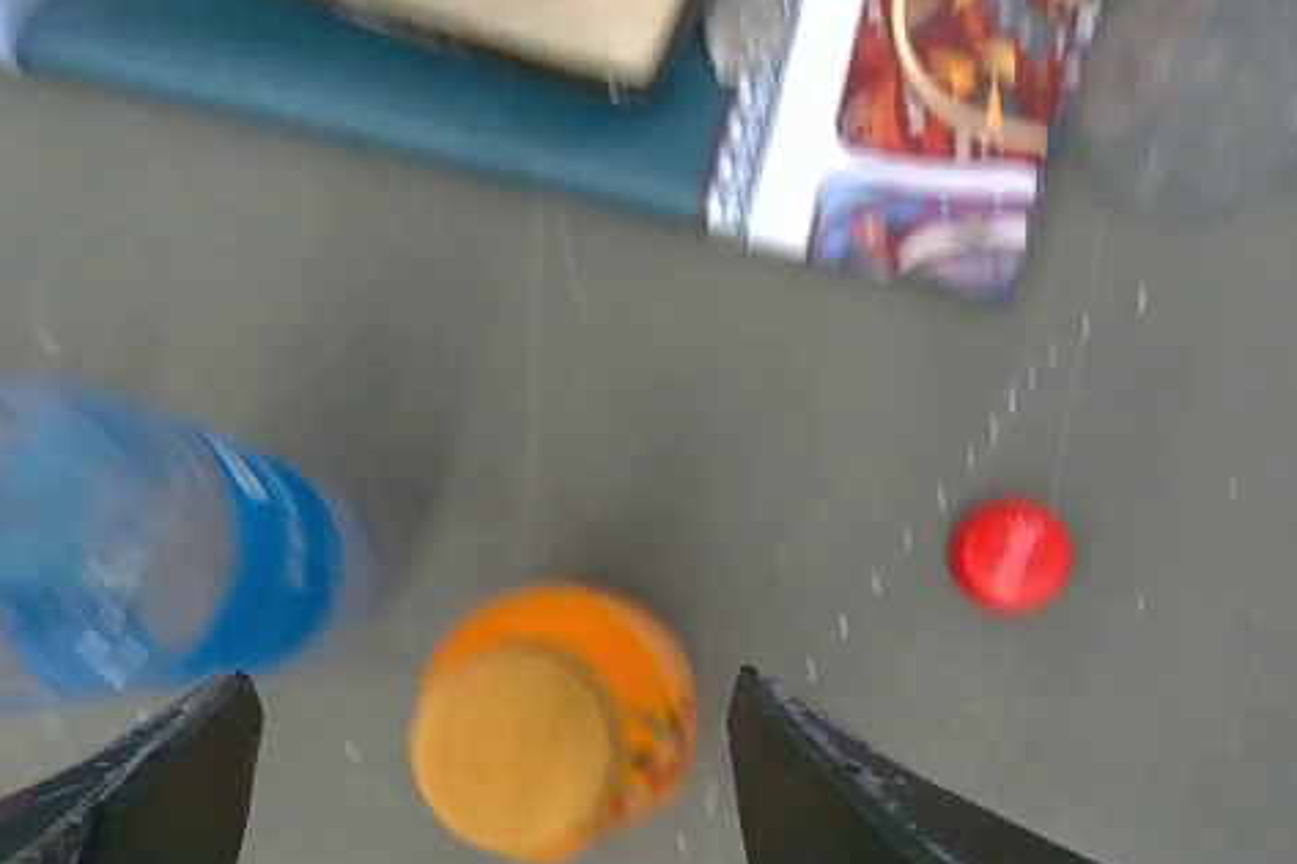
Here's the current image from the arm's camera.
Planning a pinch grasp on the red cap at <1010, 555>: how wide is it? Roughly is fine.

3 cm

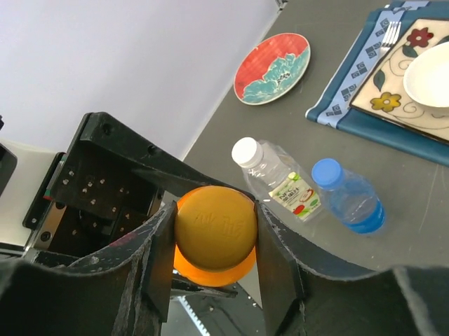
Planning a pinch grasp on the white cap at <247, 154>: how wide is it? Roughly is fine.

4 cm

